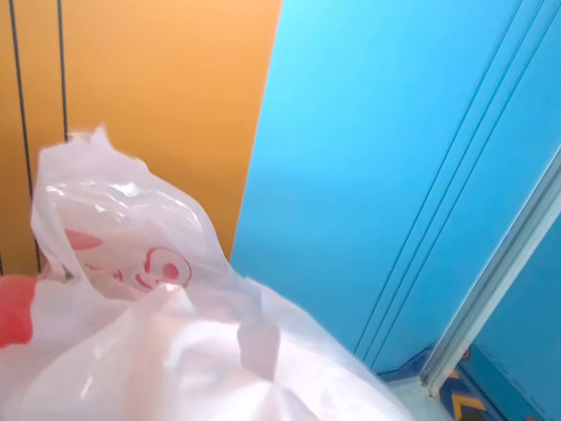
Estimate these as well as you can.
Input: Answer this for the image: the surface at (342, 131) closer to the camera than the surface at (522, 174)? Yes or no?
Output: yes
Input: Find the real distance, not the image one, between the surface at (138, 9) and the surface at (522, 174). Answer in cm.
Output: 68.6
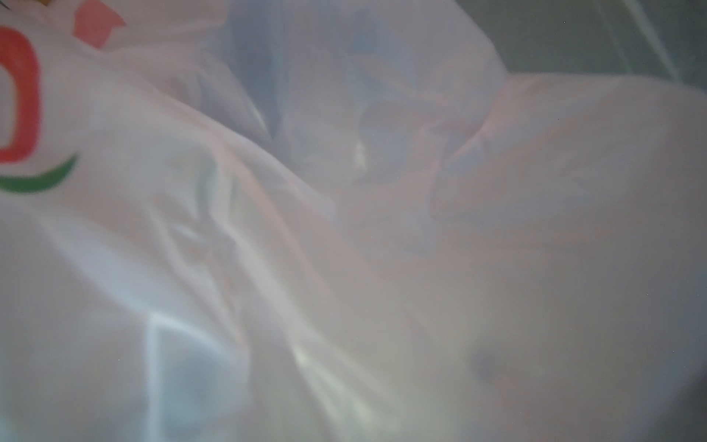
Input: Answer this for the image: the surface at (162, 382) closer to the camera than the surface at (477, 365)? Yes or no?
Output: no
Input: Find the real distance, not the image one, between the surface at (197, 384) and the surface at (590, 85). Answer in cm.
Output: 18.6
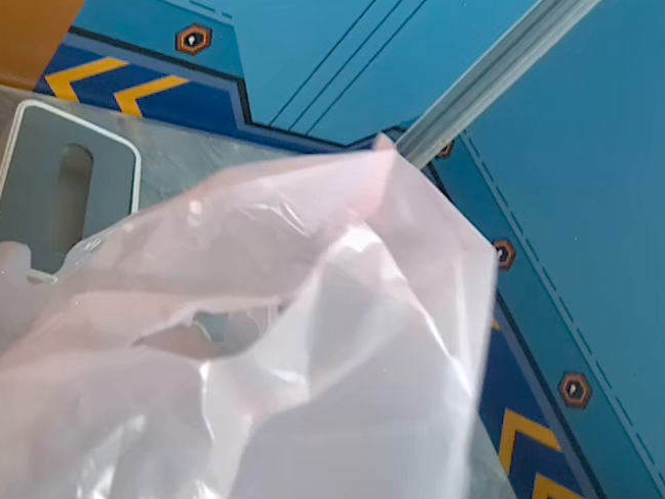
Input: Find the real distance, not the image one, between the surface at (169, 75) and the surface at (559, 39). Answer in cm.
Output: 56.1
